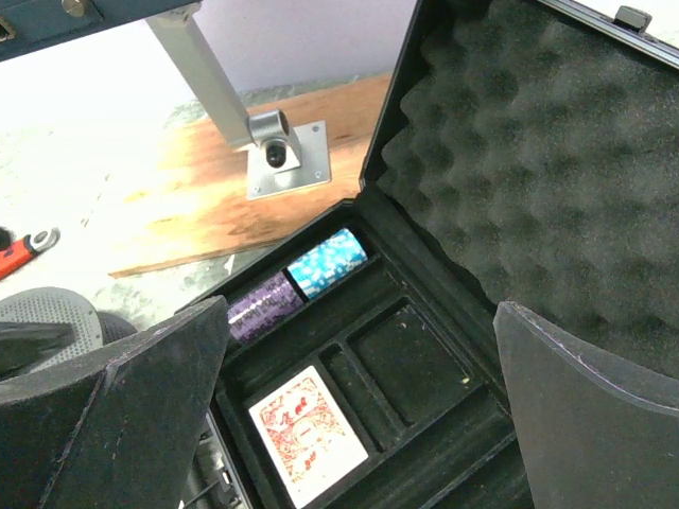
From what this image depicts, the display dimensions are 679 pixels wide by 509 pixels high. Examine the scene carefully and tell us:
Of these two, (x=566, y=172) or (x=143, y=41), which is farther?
(x=143, y=41)

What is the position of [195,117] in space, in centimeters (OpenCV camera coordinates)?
(-20.4, -19.6, 67.3)

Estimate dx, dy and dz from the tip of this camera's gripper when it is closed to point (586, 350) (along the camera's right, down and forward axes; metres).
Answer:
(0.047, 0.003, -0.054)

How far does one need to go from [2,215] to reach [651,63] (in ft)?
2.54

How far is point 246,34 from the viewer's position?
60.1 centimetres

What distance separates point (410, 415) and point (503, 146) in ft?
0.73

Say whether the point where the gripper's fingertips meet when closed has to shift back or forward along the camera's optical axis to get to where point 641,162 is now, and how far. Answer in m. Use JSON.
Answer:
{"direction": "forward", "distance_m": 0.097}

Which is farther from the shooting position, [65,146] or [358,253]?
[65,146]

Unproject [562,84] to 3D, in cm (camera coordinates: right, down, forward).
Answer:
(14.0, -10.7, 27.6)

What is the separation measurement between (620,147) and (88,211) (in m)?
0.62

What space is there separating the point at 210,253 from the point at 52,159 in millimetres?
364

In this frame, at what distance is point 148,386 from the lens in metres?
0.10

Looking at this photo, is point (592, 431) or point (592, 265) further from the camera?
point (592, 265)

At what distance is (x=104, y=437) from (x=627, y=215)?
0.913 ft

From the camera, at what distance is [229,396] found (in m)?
0.40

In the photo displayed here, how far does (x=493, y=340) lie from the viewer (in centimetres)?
32.8

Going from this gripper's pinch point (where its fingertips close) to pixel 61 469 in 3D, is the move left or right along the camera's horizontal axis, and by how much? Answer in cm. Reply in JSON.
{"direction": "left", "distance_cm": 5.1}

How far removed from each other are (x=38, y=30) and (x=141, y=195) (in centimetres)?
35.0

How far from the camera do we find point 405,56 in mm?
368

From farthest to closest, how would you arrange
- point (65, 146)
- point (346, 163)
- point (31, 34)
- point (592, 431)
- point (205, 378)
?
point (65, 146) → point (346, 163) → point (31, 34) → point (205, 378) → point (592, 431)

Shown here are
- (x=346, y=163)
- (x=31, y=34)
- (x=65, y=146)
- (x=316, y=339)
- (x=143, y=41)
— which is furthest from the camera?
(x=65, y=146)

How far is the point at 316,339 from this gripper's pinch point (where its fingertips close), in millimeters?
286

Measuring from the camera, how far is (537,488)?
0.353ft

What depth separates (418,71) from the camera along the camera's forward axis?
0.37 metres

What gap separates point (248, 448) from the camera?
36.6 centimetres

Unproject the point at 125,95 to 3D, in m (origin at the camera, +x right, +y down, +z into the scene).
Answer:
(-0.317, -0.237, 0.710)

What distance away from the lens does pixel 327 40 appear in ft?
1.95
